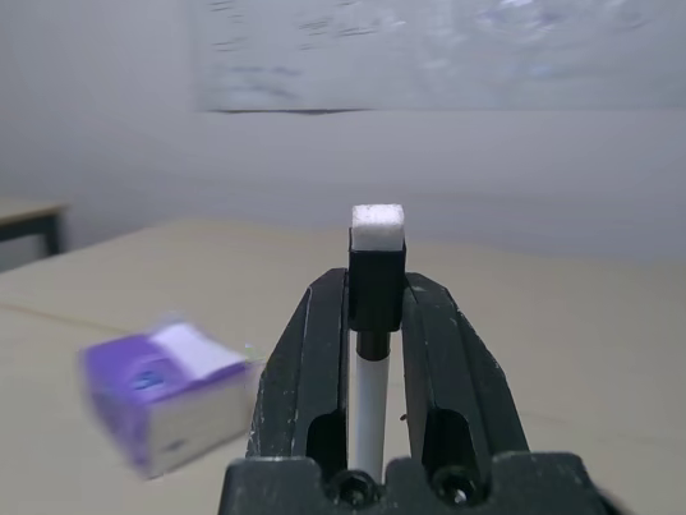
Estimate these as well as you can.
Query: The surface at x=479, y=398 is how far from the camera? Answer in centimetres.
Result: 8.6 centimetres.
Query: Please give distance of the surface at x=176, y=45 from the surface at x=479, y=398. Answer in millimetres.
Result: 1515 millimetres.
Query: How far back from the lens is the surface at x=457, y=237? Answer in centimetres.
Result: 126.0 centimetres.
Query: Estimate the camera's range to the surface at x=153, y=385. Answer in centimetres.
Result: 36.2 centimetres.
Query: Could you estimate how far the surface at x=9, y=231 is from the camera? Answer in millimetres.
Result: 1247 millimetres.
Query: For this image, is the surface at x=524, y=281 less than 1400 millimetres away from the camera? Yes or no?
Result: Yes.
